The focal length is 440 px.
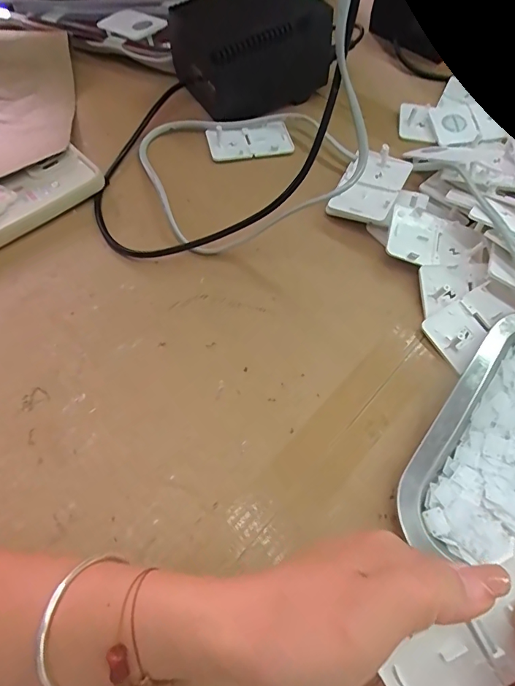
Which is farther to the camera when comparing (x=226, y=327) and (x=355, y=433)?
(x=226, y=327)

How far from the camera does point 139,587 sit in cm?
19.7

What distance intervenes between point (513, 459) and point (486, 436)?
2.2 centimetres

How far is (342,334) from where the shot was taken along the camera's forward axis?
0.353m

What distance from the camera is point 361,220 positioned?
1.316 feet

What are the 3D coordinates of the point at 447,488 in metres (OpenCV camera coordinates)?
(0.120, 0.092, 0.281)

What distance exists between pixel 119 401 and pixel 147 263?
124 millimetres

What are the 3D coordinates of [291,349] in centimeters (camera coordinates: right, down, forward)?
(2.7, 0.5, 34.2)

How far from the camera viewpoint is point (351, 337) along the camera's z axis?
0.351 metres

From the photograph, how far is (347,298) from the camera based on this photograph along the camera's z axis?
1.221ft

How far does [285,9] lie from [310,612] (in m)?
0.506

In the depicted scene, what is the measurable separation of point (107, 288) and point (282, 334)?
0.148m

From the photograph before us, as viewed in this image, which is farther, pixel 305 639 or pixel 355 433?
pixel 355 433

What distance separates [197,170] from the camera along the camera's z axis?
0.446m

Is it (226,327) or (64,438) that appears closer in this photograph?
(64,438)

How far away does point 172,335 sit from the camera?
342 millimetres

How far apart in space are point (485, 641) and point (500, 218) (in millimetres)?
285

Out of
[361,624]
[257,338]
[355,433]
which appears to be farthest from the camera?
[257,338]

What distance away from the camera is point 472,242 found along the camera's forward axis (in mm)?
385

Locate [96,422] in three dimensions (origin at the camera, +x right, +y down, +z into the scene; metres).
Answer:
(-0.112, 0.055, 0.308)

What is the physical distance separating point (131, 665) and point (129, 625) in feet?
0.050

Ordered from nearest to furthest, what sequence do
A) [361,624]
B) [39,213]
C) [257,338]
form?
[361,624], [257,338], [39,213]

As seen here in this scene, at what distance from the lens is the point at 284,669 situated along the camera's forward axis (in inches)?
6.32
